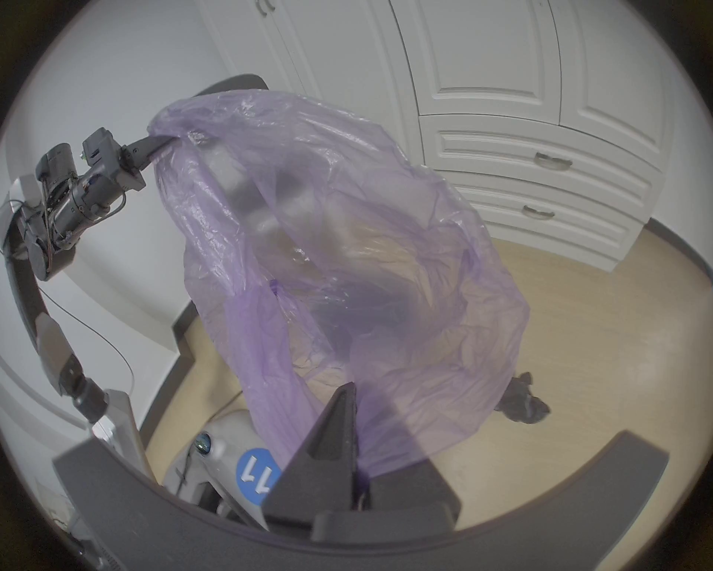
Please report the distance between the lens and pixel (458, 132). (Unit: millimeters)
425 mm
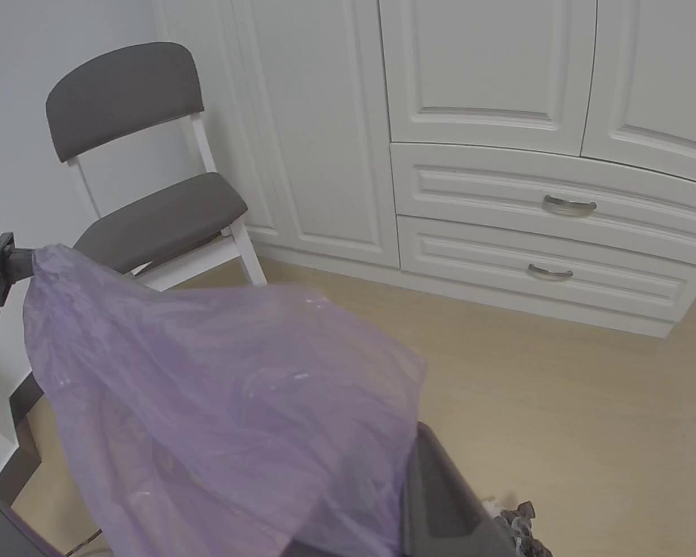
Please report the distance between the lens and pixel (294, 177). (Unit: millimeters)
818 mm
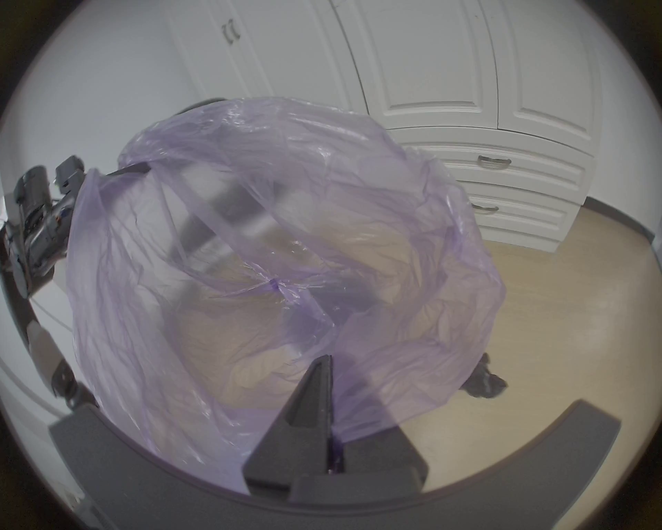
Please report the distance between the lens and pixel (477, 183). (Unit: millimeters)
467 mm
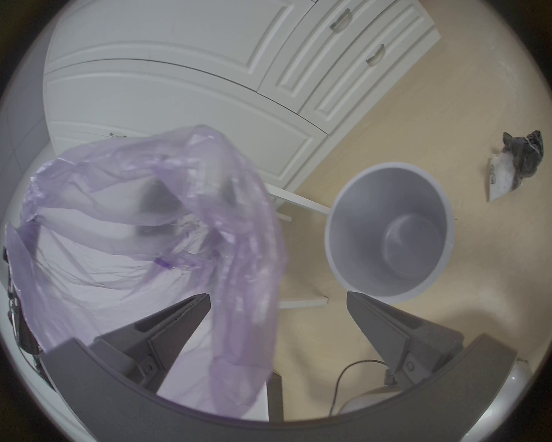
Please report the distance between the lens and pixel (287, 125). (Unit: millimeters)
571 mm
